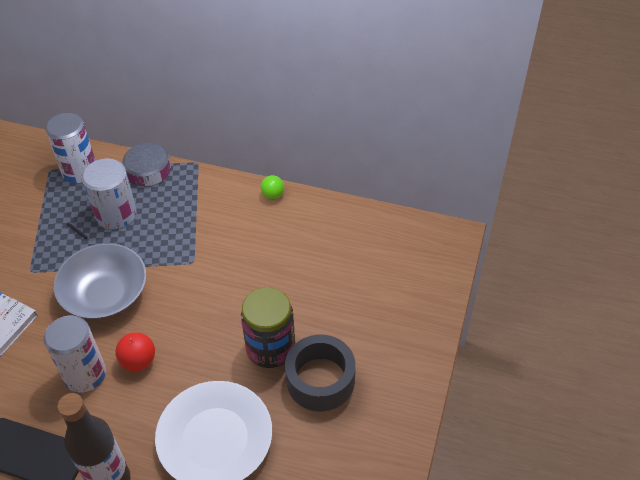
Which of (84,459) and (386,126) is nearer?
(84,459)

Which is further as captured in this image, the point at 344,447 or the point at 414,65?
the point at 414,65

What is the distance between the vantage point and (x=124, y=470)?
1.183 meters

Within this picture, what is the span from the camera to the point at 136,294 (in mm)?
1389

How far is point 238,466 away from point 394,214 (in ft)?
1.761

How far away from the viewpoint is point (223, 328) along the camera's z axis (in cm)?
137.3

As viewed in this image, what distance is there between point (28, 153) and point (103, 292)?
0.381m

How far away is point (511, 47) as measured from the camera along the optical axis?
60.96 inches

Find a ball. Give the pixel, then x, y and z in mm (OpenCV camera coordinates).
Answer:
(272, 187), at (-84, -93, 1510)

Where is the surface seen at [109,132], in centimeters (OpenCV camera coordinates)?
(-51.4, -26.3, 207.9)

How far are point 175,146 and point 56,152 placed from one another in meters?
0.552

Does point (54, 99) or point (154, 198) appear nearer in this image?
point (154, 198)

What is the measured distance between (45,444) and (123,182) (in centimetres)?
44.6

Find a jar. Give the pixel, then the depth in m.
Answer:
[267, 327], 1.235 m

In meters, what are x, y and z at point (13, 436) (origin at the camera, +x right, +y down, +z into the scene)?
(-0.451, 0.289, 1.252)

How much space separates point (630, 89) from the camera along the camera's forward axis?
2.986m

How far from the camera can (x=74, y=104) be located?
2035mm

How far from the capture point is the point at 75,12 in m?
1.800

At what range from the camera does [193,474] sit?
1208 millimetres
